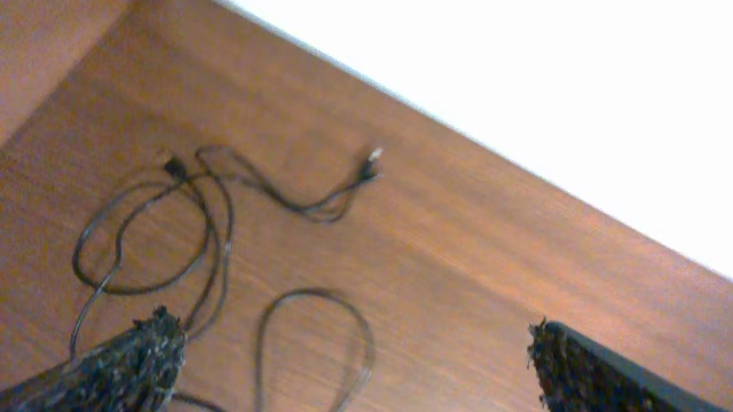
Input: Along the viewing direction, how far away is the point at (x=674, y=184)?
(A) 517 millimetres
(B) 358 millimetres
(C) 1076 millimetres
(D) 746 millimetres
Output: (B) 358 millimetres
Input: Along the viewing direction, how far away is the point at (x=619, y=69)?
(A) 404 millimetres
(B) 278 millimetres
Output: (B) 278 millimetres
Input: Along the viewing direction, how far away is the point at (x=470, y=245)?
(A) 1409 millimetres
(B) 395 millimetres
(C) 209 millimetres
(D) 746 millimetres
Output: (B) 395 millimetres
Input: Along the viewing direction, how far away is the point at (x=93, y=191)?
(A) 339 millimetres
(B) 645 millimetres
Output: (A) 339 millimetres
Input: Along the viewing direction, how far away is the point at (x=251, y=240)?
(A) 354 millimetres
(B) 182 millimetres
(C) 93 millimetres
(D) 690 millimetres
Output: (A) 354 millimetres
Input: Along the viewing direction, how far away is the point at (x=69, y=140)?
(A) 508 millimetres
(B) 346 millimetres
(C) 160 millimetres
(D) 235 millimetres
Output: (B) 346 millimetres
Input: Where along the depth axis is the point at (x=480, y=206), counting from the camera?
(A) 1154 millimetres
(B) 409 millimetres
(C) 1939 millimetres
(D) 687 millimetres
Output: (B) 409 millimetres
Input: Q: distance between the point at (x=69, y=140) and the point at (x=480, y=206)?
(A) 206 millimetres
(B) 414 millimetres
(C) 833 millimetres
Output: (B) 414 millimetres
